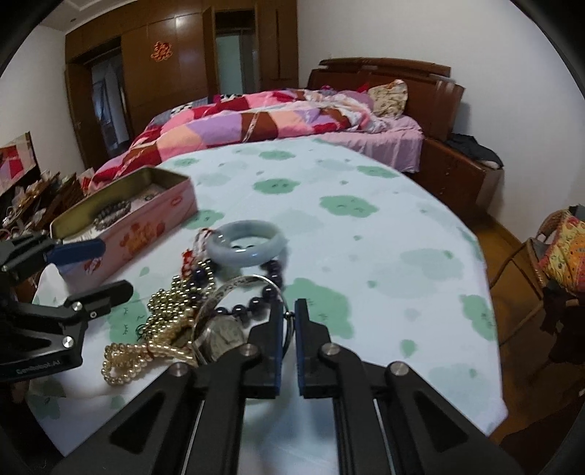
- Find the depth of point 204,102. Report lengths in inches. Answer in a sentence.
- Point 204,102 appears at a camera distance of 67.2 in.
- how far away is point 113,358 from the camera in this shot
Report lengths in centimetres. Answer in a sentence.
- From where the picture was taken, point 113,358 is about 11.5 cm away.
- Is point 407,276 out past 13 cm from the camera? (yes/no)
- Yes
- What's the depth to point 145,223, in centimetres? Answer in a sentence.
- The z-distance from the camera to point 145,223 is 21.9 cm.
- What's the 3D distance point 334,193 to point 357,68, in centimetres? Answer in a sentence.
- Point 357,68 lies at a distance from point 334,193 of about 238.0 cm.
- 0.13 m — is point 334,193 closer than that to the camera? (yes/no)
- No
